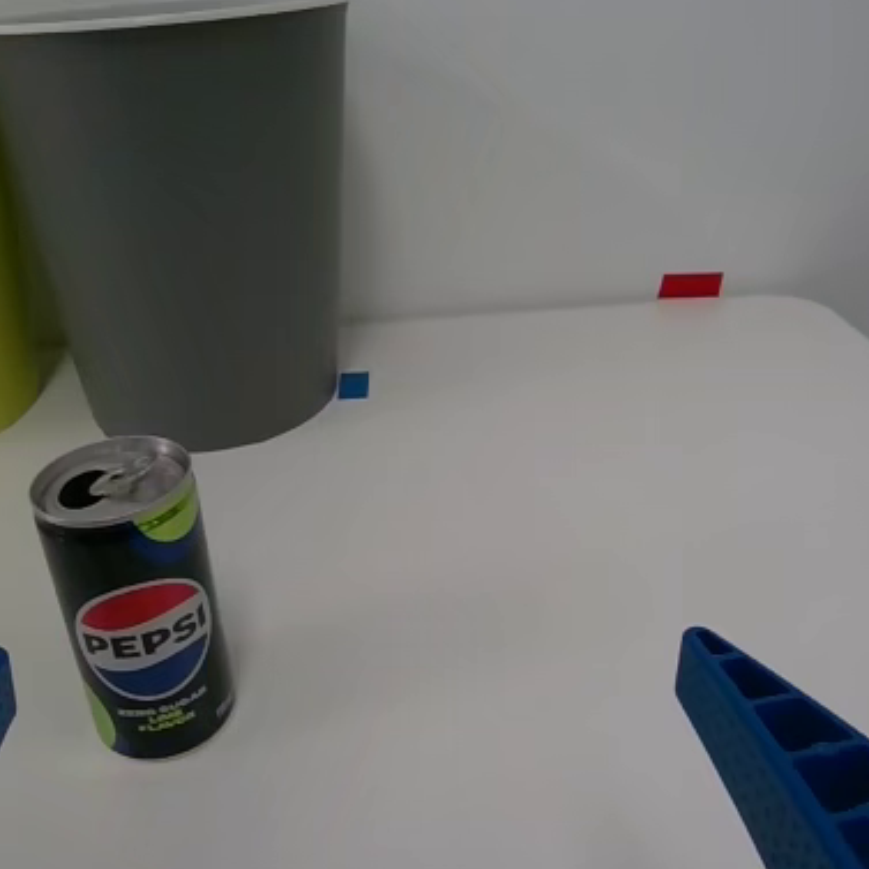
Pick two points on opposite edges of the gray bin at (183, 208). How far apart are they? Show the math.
True size ≈ 16.2 cm
Opposite edges: (35, 231), (337, 220)
Apparent size = √((337 − 35)² + (231 − 220)²) = 302 px
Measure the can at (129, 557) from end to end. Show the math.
True size ≈ 11.1 cm
Opposite edges: (101, 443), (178, 752)
Apparent size = √((178 − 101)² + (752 − 443)²) = 318 px
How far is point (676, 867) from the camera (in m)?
0.27
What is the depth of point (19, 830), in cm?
29.5
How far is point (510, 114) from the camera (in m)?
0.60
